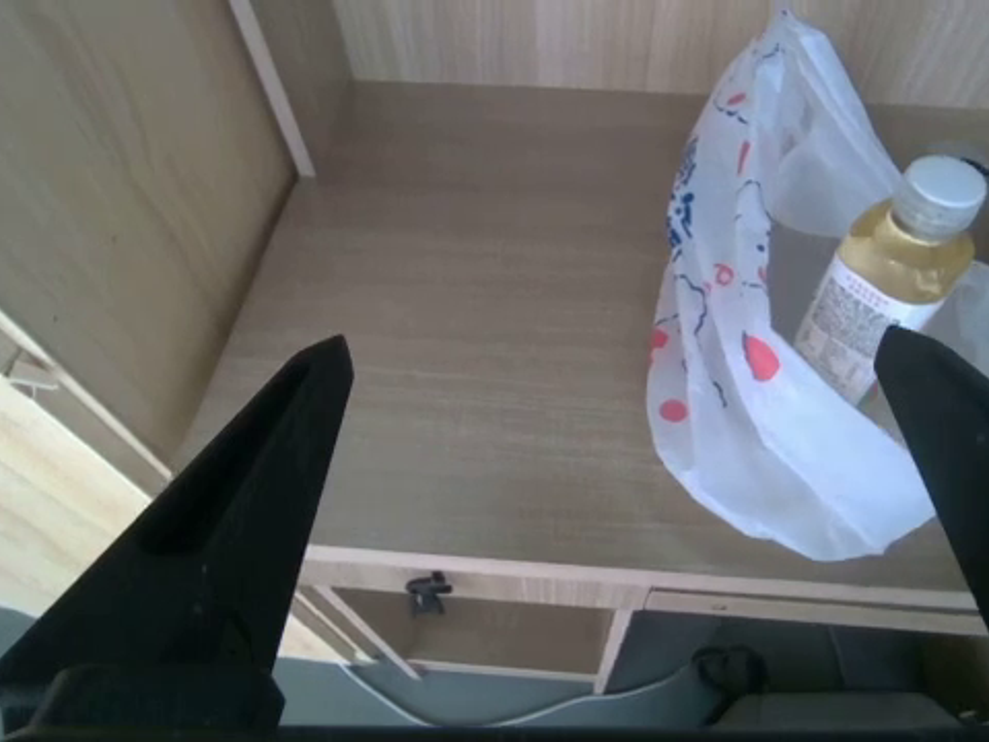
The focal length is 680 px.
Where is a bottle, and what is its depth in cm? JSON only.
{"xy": [903, 258], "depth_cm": 34.9}
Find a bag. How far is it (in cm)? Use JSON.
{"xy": [775, 452], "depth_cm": 38.8}
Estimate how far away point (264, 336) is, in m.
0.493
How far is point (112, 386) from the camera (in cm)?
41.3
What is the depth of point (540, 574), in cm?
41.0
